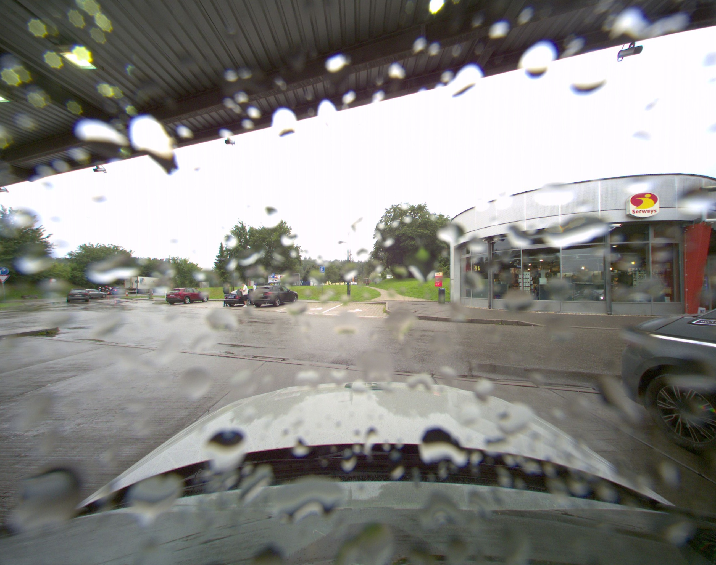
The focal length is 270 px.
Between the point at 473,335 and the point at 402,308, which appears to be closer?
the point at 473,335

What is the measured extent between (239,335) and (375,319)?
5539 mm

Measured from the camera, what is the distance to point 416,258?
50931 millimetres

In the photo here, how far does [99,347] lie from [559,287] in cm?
1642

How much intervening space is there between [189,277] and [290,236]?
123 ft

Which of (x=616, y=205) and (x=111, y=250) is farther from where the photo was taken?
(x=111, y=250)

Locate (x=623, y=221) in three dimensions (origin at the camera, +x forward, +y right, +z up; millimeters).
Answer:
(10497, 10184, 2314)

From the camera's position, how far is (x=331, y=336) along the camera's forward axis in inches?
310

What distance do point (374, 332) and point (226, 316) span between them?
1848 centimetres

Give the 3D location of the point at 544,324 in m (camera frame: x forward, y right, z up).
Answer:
(9.20, 6.25, -1.48)

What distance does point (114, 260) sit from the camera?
191 feet

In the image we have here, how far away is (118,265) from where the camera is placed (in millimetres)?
60535

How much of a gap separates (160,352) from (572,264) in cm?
2180

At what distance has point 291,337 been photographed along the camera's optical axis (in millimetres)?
7752

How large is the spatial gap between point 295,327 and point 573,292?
39.1ft

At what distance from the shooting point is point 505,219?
1288 cm

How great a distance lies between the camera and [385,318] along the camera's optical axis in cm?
1163

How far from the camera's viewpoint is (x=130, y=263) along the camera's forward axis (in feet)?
237

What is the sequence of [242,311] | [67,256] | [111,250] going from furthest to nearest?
[111,250] > [67,256] > [242,311]

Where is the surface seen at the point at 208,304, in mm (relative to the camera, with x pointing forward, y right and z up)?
(25760, -14881, -2255)

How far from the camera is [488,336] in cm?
754

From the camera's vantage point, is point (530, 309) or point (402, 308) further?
point (402, 308)

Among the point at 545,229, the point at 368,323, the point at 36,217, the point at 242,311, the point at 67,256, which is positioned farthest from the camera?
the point at 67,256
